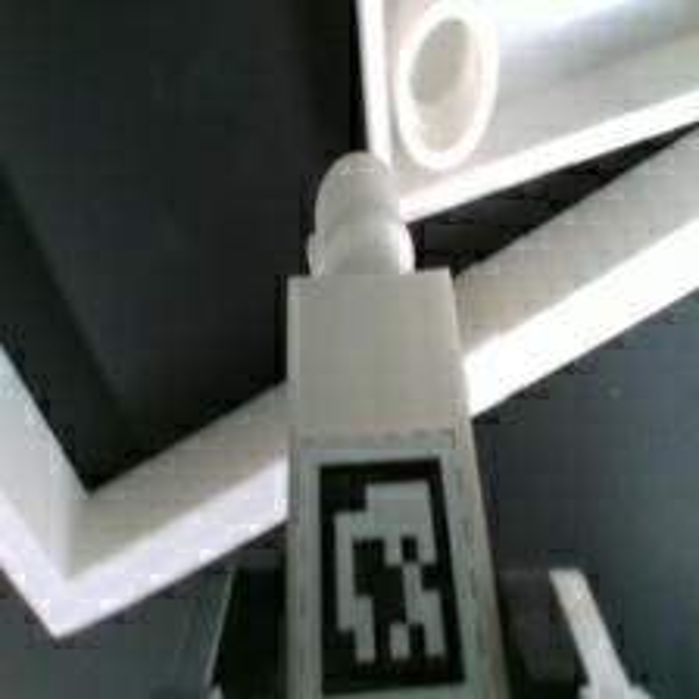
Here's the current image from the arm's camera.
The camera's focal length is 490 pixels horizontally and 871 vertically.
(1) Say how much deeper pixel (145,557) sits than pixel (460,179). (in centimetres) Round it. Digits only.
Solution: 6
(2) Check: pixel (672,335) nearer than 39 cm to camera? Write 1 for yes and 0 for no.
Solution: 1
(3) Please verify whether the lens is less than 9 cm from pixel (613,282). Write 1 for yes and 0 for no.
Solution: 0
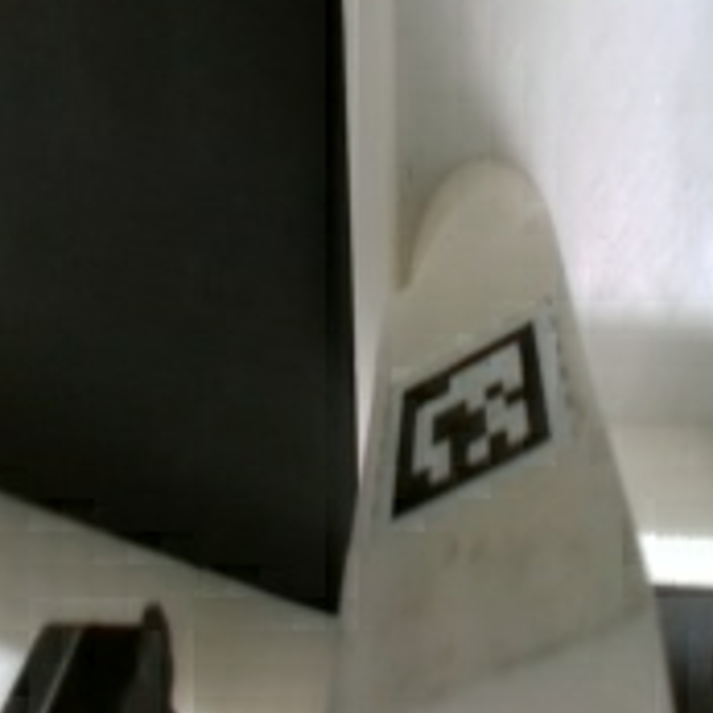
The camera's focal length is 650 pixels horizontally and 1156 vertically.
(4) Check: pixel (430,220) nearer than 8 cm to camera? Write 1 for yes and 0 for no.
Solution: 0
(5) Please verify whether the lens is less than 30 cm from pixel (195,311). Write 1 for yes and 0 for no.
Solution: 1
